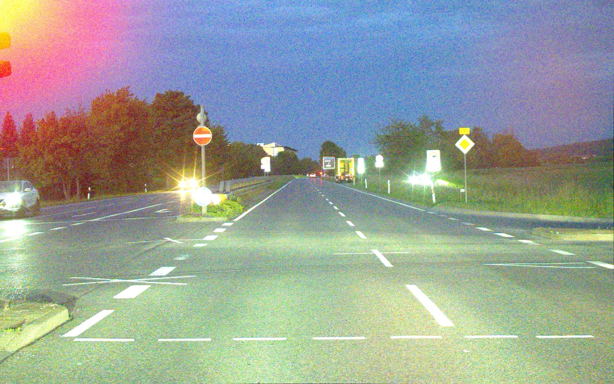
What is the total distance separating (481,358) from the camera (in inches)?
356

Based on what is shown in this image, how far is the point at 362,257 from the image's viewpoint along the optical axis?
20.1 metres

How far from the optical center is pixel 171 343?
9821mm

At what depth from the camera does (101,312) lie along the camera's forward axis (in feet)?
39.5

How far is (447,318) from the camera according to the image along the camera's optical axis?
11494mm

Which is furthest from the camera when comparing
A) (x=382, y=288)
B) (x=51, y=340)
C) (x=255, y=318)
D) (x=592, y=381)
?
(x=382, y=288)

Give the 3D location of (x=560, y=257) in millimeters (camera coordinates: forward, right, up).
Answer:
(20205, 4718, -1266)

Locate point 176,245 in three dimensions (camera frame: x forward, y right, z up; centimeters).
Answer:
(2302, -271, -120)

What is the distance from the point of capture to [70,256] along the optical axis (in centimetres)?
2053

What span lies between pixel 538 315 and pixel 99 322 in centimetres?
466

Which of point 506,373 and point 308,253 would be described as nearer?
point 506,373

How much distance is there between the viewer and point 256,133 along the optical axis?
35.2 meters

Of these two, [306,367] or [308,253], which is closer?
[306,367]

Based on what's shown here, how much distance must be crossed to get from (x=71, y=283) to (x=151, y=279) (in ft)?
3.78

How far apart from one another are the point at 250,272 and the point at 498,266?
4255mm

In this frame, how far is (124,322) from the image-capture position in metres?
11.2

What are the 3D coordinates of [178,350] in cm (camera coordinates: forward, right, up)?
(947, -109, -140)

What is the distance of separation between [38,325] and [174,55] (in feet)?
82.7

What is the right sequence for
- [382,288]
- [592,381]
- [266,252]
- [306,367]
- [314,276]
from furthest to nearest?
[266,252], [314,276], [382,288], [306,367], [592,381]

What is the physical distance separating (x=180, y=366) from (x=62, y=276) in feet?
27.4

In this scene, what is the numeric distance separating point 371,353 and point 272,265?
911 cm

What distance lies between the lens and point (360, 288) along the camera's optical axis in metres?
14.7

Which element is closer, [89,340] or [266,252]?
[89,340]
